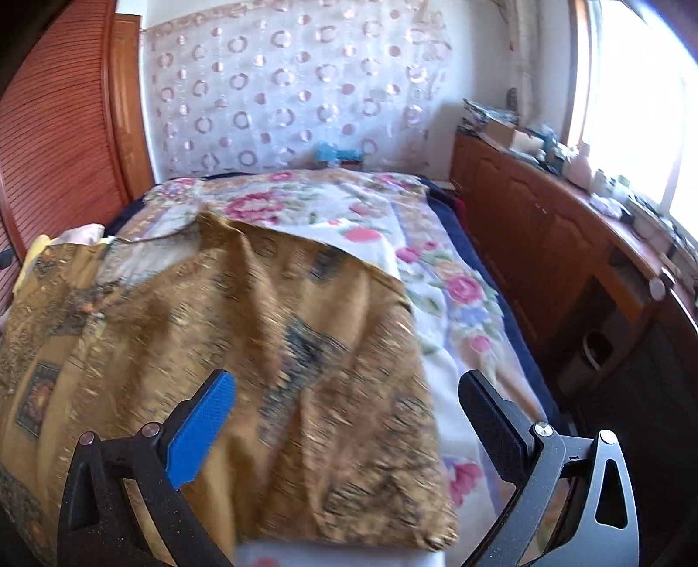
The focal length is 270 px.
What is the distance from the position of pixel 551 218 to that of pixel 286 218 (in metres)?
1.066

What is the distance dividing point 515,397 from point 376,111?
1.855 metres

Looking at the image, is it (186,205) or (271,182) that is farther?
(271,182)

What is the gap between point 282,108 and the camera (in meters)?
1.488

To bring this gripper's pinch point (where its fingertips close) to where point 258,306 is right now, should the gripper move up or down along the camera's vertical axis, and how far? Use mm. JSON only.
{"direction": "up", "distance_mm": 30}

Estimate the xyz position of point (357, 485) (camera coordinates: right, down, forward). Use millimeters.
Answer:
(5, 100, 119)

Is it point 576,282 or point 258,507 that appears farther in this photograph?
point 576,282

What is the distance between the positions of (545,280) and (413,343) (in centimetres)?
108.2

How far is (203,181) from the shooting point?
3.808 feet

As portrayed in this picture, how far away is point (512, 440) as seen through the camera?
0.062m

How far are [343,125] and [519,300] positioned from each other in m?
1.577

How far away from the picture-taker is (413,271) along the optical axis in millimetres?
694

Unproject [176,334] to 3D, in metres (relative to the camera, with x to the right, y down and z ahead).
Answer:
(-0.131, 0.027, 0.174)

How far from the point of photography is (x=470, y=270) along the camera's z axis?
71.1 centimetres

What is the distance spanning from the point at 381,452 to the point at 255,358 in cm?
10.6

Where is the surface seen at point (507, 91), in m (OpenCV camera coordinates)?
(1.200, -1.566, 1.315)

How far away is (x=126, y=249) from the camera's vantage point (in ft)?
0.962

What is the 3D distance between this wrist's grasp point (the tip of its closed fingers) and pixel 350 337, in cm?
7.2

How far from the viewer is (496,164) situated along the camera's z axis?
47.56 inches

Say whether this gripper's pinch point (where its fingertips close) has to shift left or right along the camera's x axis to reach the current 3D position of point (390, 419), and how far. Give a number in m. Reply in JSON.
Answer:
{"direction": "right", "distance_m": 0.024}

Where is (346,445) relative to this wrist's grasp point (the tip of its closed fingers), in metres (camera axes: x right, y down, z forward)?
(-0.002, 0.048, 0.009)

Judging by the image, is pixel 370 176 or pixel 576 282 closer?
pixel 576 282

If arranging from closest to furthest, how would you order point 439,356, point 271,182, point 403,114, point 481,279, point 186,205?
1. point 439,356
2. point 481,279
3. point 186,205
4. point 271,182
5. point 403,114

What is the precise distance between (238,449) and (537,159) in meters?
1.639

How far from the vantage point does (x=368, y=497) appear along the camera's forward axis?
113 mm

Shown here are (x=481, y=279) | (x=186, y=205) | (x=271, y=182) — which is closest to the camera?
(x=481, y=279)

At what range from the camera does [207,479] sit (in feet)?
0.358
